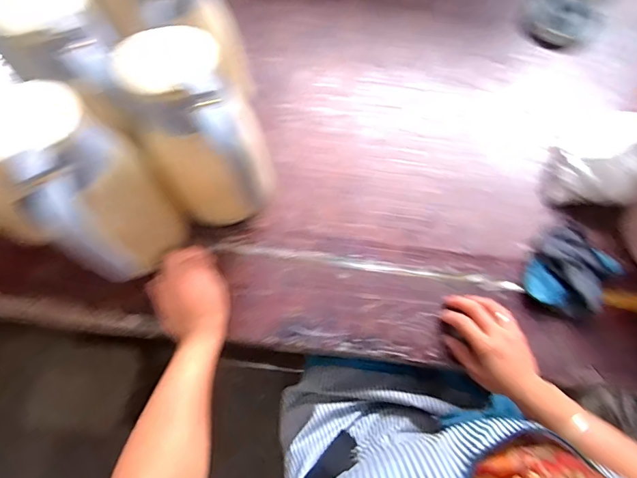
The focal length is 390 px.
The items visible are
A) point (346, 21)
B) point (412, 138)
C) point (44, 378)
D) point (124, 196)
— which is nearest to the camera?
point (124, 196)

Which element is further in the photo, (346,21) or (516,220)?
(346,21)

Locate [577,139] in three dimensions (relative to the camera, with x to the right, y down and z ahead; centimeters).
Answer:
(41.9, -16.0, 59.5)

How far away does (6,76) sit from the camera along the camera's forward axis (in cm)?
48.7

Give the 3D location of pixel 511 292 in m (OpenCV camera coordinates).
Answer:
(0.283, 0.079, 0.548)

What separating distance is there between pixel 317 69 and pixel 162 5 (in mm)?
307

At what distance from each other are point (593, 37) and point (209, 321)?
879 mm

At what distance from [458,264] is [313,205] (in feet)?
0.782

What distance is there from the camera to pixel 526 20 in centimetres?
74.1

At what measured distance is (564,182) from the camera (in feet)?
1.942

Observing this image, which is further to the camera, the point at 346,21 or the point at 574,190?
the point at 346,21

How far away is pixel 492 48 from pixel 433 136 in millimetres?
239

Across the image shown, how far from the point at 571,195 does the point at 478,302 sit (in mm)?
256

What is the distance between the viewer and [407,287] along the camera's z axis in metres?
0.557

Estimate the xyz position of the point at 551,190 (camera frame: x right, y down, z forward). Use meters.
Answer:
(0.379, -0.078, 0.603)

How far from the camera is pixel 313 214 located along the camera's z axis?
0.601 m

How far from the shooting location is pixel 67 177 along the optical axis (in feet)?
1.252

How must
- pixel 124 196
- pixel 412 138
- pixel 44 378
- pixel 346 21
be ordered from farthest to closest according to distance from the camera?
pixel 44 378, pixel 346 21, pixel 412 138, pixel 124 196

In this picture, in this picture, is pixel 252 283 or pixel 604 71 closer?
pixel 252 283

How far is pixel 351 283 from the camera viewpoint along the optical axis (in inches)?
22.05

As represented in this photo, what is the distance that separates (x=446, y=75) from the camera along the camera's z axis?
71.8 centimetres

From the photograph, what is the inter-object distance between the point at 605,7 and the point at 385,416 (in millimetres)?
907

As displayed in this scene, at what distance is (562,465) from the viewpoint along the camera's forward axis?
27.4 centimetres
